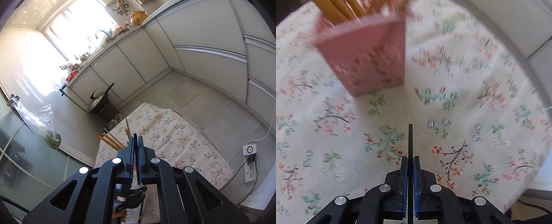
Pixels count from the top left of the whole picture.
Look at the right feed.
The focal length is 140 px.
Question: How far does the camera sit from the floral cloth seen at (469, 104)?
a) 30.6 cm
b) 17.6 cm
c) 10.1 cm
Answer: b

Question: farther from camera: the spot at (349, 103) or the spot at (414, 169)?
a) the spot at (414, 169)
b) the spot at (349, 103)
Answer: b

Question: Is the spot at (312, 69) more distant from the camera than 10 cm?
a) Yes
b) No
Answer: a

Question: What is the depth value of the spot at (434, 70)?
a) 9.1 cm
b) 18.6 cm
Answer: b

